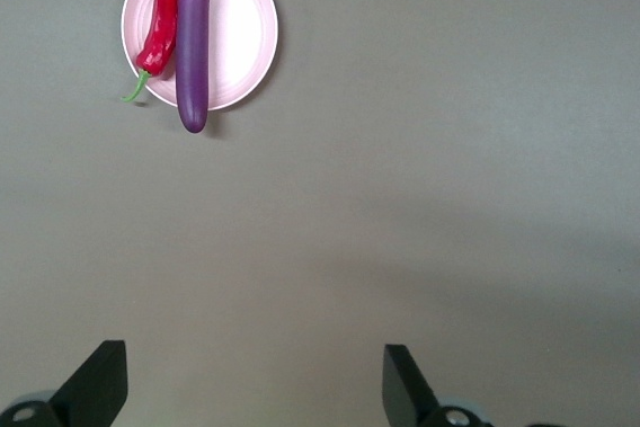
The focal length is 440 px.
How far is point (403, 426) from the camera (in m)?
0.123
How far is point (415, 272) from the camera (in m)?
0.611
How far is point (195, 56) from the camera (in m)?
0.523
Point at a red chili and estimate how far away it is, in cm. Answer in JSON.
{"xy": [152, 59], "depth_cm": 53.9}
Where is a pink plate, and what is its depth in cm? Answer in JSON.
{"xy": [242, 12], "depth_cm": 55.1}
